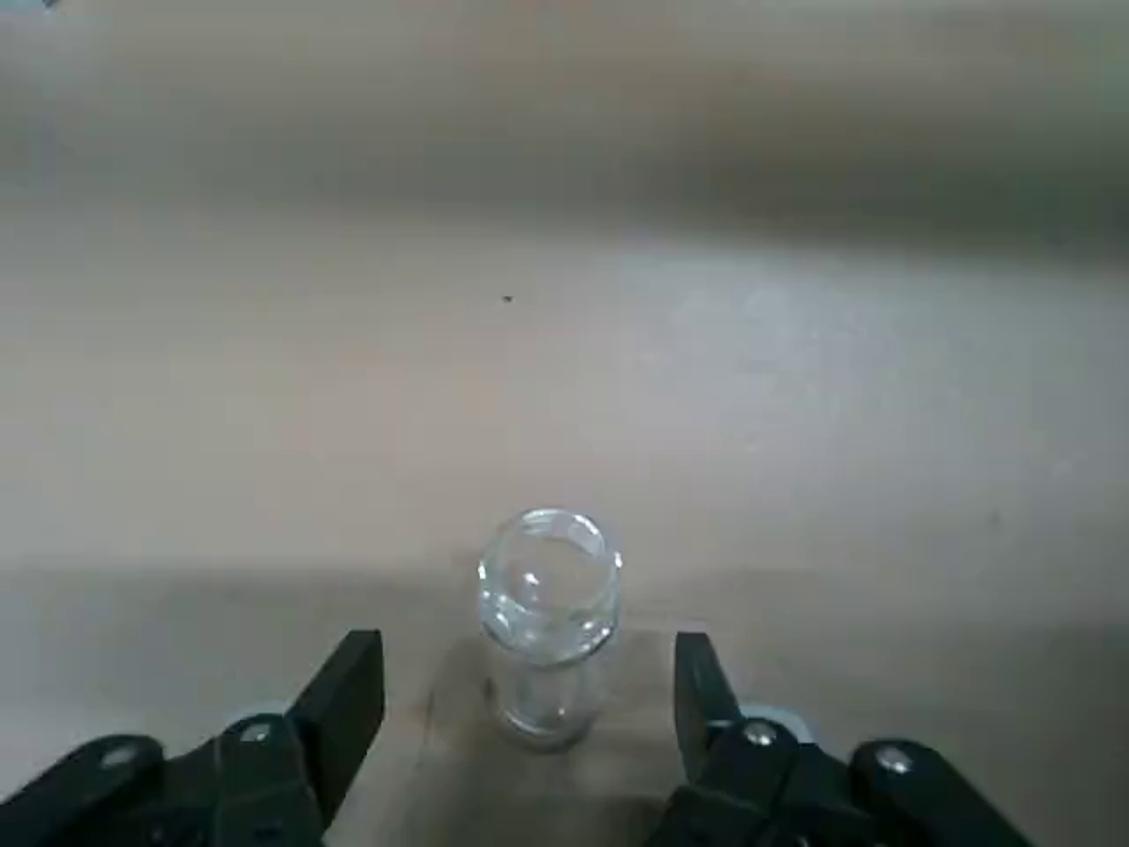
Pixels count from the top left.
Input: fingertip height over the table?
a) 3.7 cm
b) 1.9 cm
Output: b) 1.9 cm
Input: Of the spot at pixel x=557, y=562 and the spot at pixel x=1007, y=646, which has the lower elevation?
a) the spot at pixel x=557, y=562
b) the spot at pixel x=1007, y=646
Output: b) the spot at pixel x=1007, y=646
